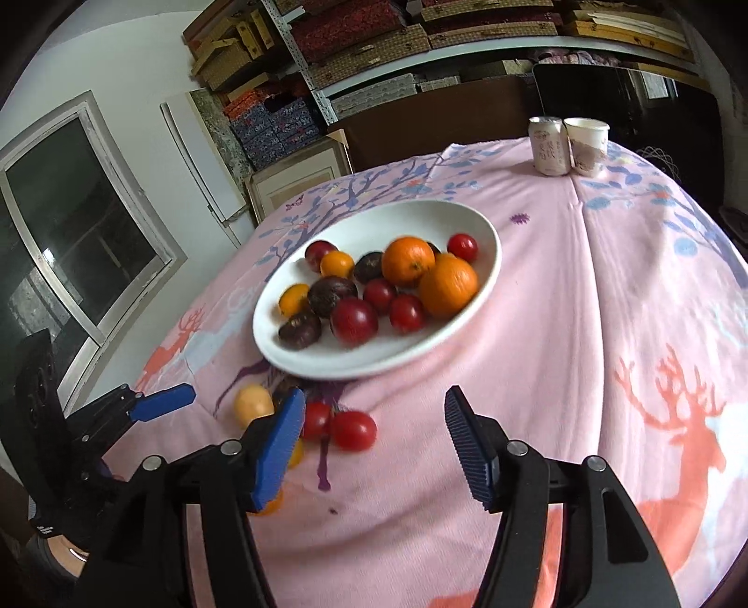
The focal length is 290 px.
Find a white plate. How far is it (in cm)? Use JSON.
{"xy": [429, 220], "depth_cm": 32.2}
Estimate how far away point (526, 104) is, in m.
0.766
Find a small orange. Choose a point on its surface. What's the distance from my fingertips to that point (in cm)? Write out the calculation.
Where the fingertips would meet: pixel (378, 398), depth ~ 12.9 cm
Small orange: pixel (409, 256), depth ~ 22.4 cm
Forward = object depth - fingertip depth = 22.4 - 12.9 = 9.5 cm
Right of the fingertips ~ 2.5 cm
Down from the fingertips ~ -8.6 cm
Distance = sqrt(forward**2 + right**2 + down**2) = sqrt(9.5**2 + 2.5**2 + (-8.6)**2) = 13.1 cm
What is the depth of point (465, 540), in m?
0.114
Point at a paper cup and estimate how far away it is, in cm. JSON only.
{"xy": [588, 136], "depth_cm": 26.0}
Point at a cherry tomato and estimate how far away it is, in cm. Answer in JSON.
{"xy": [461, 245], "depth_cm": 24.3}
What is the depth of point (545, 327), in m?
0.190
